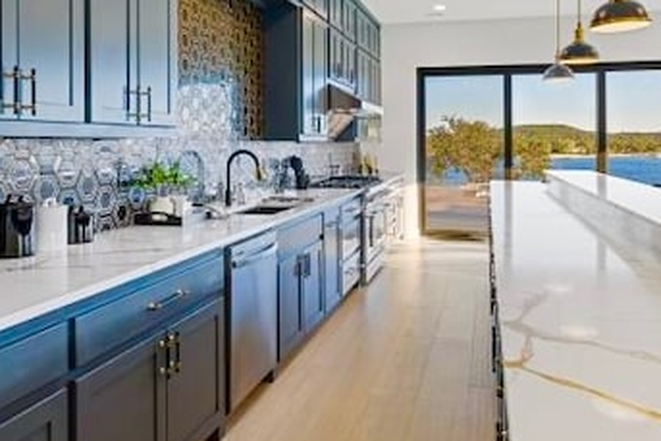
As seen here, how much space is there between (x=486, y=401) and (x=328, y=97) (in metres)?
3.28

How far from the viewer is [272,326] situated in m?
3.57

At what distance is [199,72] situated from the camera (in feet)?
13.4

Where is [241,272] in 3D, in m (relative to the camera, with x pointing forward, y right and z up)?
(3.07, -0.39, -0.23)

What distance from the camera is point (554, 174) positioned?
5651 millimetres

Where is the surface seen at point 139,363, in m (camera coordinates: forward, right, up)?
(2.20, -0.60, -0.45)

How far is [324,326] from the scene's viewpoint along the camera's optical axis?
4.85m

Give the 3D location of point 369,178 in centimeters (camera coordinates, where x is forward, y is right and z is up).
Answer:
(700, 39, 44)

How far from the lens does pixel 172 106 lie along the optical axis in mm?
3063

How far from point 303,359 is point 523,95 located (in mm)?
5387

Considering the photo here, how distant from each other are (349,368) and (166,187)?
1.45 meters

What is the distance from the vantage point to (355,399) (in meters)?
3.48

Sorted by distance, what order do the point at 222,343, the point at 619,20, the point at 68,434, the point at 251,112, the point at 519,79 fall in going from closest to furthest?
the point at 68,434 < the point at 222,343 < the point at 619,20 < the point at 251,112 < the point at 519,79

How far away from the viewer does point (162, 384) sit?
2.36 metres

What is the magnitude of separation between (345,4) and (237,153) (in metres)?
2.89

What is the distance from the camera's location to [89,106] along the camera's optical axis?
2.46 metres

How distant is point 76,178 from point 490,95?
643cm

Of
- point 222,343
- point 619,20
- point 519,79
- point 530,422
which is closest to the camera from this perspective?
point 530,422

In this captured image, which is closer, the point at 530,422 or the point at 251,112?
the point at 530,422

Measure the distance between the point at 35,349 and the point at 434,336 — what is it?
10.5 ft

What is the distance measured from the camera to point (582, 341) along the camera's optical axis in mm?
1368

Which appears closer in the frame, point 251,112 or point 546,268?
point 546,268

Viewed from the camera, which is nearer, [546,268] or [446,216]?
[546,268]
